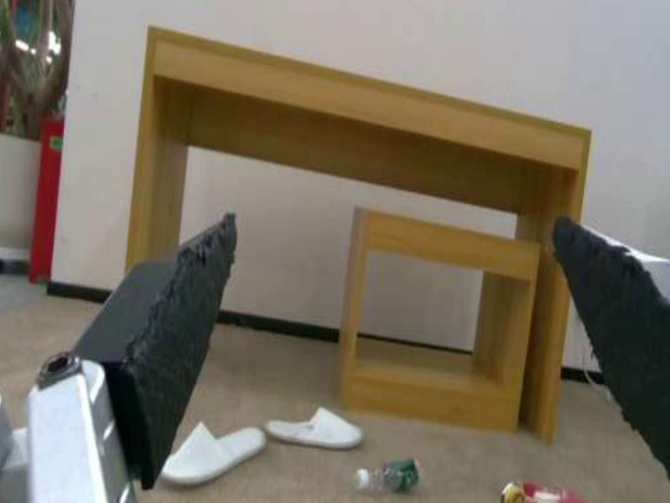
Prompt: Let me know the depth of the surface at (607, 226). A rough figure will do. Answer in a sentence.
Response: The surface at (607, 226) sits about 192 cm away.

Prompt: How far from the camera would you say the surface at (186, 134) is? A rough figure will do. Answer in a sentence.
Response: The depth is 152 cm.

Prompt: Compute the norm of the vector from the surface at (500, 246) to the surface at (652, 166). A rough figure will do. Answer in a sentence.
Response: It comes to 122 cm.

Prompt: How far into the scene is the surface at (652, 166), counting from the camera? A rough figure will do. Answer in a sentence.
Response: It's about 192 cm away.

Prompt: Between the surface at (440, 359) and the surface at (582, 403), what's the distance? A rough figure will do. Answer in a sentence.
Response: It's about 66 cm.

Prompt: camera to the surface at (500, 246) distance pls
A rough figure will do. Answer in a sentence.
Response: That's 130 cm.

Prompt: What's the camera depth reading for the surface at (440, 359)? A rough figure will do. Tell me briefly.
Response: Roughly 158 cm from the viewpoint.

